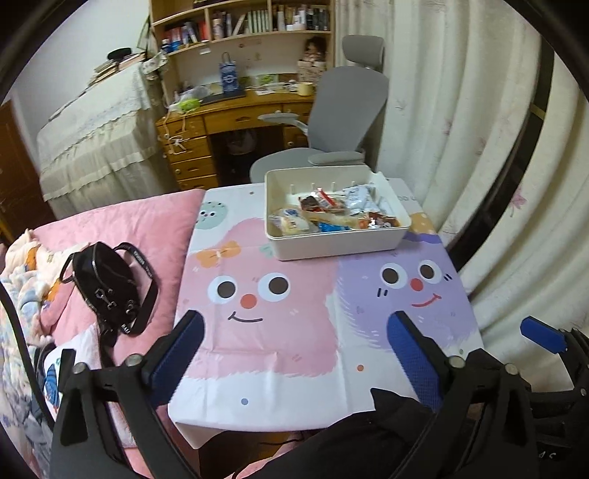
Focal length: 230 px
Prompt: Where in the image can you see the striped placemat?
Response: No striped placemat in this image.

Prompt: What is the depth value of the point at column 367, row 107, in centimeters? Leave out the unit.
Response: 75.3

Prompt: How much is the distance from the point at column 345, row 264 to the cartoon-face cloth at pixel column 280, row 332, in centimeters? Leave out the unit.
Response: 20.3

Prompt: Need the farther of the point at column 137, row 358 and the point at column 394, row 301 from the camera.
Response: point at column 394, row 301

